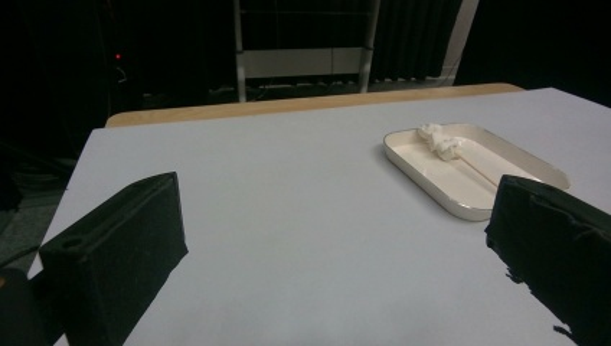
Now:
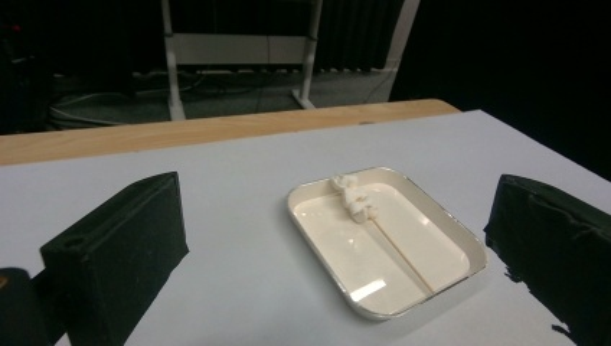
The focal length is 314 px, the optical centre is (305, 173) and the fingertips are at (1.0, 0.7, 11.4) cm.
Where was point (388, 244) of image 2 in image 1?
[475, 175]
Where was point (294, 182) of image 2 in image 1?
[384, 133]
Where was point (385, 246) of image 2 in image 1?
[473, 176]
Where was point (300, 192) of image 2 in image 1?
[393, 138]
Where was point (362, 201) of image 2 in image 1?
[448, 141]
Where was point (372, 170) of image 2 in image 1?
[452, 126]
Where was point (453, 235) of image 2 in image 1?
[533, 171]
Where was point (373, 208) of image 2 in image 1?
[459, 148]
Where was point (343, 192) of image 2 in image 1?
[431, 137]
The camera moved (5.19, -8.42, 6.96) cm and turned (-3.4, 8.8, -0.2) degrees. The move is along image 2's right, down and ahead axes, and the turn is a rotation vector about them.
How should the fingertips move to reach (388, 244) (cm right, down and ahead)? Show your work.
In image 1: (475, 175)
Lens distortion: small
Without the rotation = (475, 175) rotated by (3.4, -8.8, 0.2) degrees = (417, 157)
Shift in y = 157 − 244 = -87 px
Pixels from centre = 157 − 173 = -16 px
Depth = (focal length × move down − pixels from centre × move ahead) ÷ shift = (314 × (-8.42) − (-16) × 6.96) ÷ (-87) = (-2643.88 − (-111.36)) ÷ (-87) = -2532.52 ÷ (-87) = 29.1 cm
Right of the camera = (x − centre x) × depth ÷ focal length = (388 − 305) × 29.1 ÷ 314 = 7.7 cm
Down from the camera = (y − centre y) × depth ÷ focal length = (244 − 173) × 29.1 ÷ 314 = 6.6 cm
From the fingertips = (right, down, depth) − fingertips = (7.7, 6.6, 29.1) − (1.0, 0.7, 11.4) = (6.7, 5.9, 17.7) cm
Is that point where the fingertips would close? no
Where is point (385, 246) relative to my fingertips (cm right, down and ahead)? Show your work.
In image 1: (473, 176)
Lens distortion: small
Without the rotation = (473, 176) rotated by (3.4, -8.8, 0.2) degrees = (415, 158)
Shift in y = 158 − 246 = -88 px
Pixels from centre = 158 − 173 = -15 px
Depth = (focal length × move down − pixels from centre × move ahead) ÷ shift = (314 × (-8.42) − (-15) × 6.96) ÷ (-88) = (-2643.88 − (-104.4)) ÷ (-88) = -2539.48 ÷ (-88) = 28.9 cm
Right of the camera = (x − centre x) × depth ÷ focal length = (385 − 305) × 28.9 ÷ 314 = 7.4 cm
Down from the camera = (y − centre y) × depth ÷ focal length = (246 − 173) × 28.9 ÷ 314 = 6.7 cm
From the fingertips = (right, down, depth) − fingertips = (7.4, 6.7, 28.9) − (1.0, 0.7, 11.4) = (6.4, 6.0, 17.5) cm
Is that point where the fingertips would close? no
